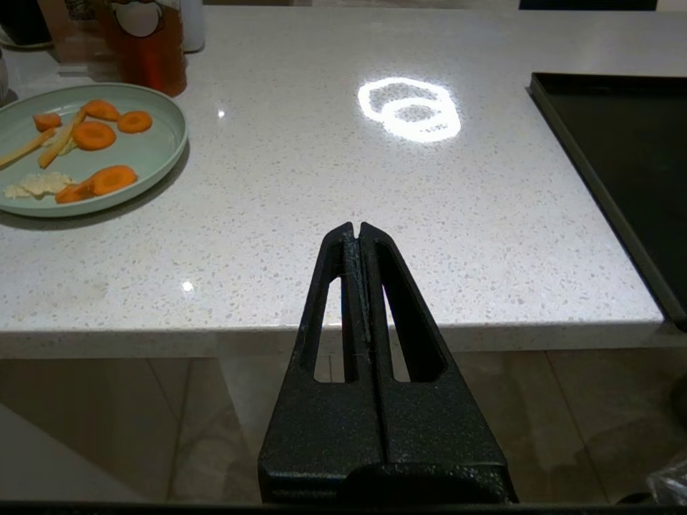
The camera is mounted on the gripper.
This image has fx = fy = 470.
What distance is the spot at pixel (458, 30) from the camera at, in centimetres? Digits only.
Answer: 71.2
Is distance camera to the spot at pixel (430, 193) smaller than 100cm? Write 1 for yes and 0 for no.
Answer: 1
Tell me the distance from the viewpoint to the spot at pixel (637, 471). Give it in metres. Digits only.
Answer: 1.142
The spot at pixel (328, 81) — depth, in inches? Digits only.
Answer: 22.6
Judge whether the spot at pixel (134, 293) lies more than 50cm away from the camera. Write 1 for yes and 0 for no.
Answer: 0
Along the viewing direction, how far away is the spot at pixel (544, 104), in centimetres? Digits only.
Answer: 53.7
